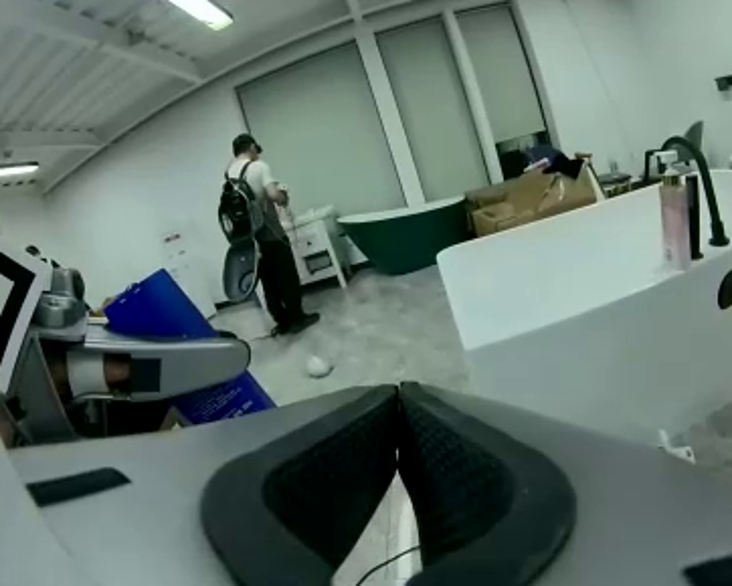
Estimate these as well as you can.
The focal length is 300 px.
Pick the nearer of the spot at [615, 287] and the spot at [433, 253].
1) the spot at [615, 287] 2) the spot at [433, 253]
1) the spot at [615, 287]
How far are the spot at [312, 180] and the spot at [460, 188] from each other?
1) 0.35 m 2) 1.70 m 3) 1.00 m 4) 0.59 m
2) 1.70 m
For this image, is the spot at [312, 180] less than 1 m away from the camera?
1) No 2) Yes
1) No
Would you say the spot at [460, 188] or the spot at [551, 399] is farther from the camera?
1) the spot at [551, 399] 2) the spot at [460, 188]
2) the spot at [460, 188]
what is distance between the spot at [144, 91] and the spot at [615, 287]
1) 2.35 m 2) 4.50 m 3) 16.60 m 4) 8.65 m
2) 4.50 m
Calculate the distance from the spot at [551, 399] to the spot at [589, 148].
1) 1.88 m 2) 3.44 m 3) 1.03 m 4) 0.56 m
2) 3.44 m
Quick one: depth of the spot at [144, 91]?
1) 1.85 m 2) 2.74 m 3) 1.25 m 4) 4.06 m
2) 2.74 m
How far off is the spot at [589, 148] from whoever took this picture?
1) 1.22 m 2) 2.64 m
2) 2.64 m
